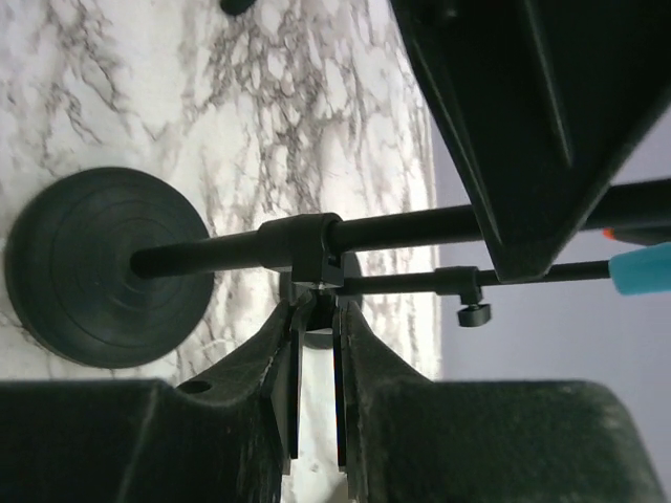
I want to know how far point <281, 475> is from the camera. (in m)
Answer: Roughly 0.085 metres from the viewpoint.
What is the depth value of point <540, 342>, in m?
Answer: Point <540, 342> sits about 0.562 metres away.
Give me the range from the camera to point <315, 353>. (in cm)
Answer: Point <315, 353> sits about 37.2 centimetres away.
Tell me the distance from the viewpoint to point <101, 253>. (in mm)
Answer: Its depth is about 207 millimetres.
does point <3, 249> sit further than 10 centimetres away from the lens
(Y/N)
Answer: Y
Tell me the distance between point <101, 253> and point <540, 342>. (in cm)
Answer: It comes to 54.7 centimetres.
